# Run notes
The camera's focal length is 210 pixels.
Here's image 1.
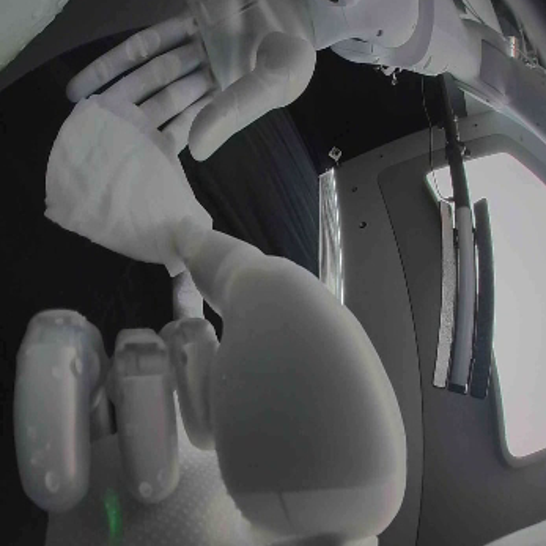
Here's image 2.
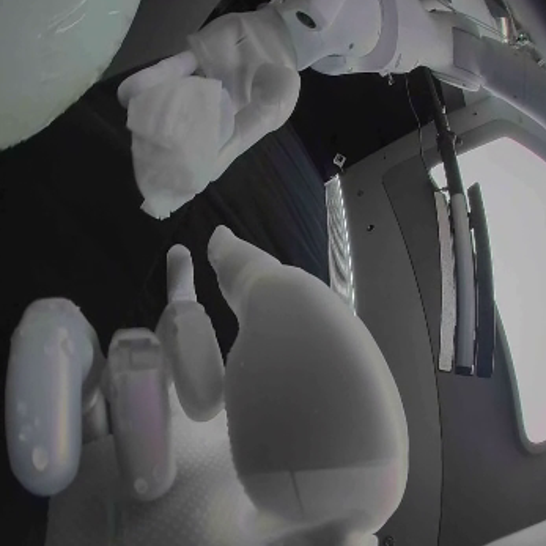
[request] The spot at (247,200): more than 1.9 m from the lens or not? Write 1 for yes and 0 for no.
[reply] 0
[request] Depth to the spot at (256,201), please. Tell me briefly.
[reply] About 1.27 m.
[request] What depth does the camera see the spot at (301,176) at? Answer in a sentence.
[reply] The depth is 2.15 m.
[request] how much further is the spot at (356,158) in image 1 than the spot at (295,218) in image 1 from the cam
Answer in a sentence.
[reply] It's 0.86 m farther away.
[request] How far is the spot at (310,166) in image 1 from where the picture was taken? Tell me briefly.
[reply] About 2.66 m from the camera.
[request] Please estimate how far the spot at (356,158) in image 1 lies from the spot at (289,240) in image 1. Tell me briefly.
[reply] Roughly 1.78 m in a straight line.
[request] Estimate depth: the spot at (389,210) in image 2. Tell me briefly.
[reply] Depth: 1.96 m.
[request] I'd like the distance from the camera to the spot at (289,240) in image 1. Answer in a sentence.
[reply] Its depth is about 1.56 m.
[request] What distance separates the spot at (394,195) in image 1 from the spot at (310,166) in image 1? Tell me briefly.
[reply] 1.10 m
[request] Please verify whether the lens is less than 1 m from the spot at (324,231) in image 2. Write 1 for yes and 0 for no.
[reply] 0
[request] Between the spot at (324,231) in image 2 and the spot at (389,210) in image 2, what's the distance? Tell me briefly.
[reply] Somewhere around 0.70 m.
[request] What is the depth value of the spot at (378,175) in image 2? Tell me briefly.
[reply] Looks like 2.30 m.
